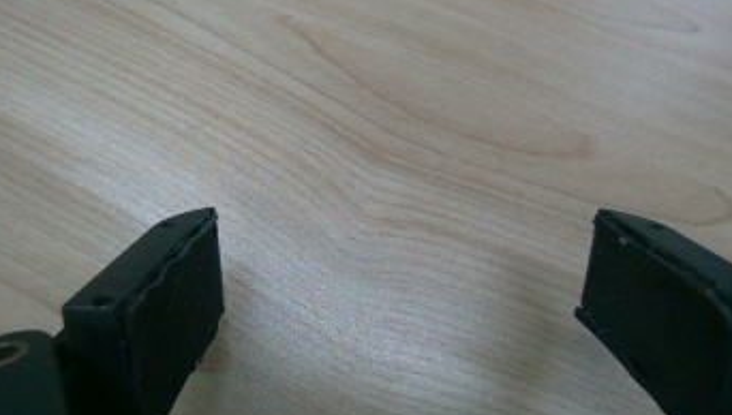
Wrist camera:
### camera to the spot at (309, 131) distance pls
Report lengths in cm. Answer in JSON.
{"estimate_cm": 12.7}

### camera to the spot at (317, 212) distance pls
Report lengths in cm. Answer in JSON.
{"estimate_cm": 11.8}

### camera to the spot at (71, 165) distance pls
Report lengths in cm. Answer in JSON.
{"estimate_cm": 11.7}

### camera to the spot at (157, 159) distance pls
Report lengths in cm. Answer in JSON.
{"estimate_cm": 12.0}

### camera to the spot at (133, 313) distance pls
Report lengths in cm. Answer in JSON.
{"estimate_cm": 6.2}

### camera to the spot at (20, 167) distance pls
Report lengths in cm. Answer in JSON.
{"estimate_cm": 11.6}

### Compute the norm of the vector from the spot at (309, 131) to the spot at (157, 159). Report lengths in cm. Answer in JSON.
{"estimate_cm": 4.0}

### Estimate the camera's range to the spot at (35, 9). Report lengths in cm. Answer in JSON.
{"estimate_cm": 13.5}

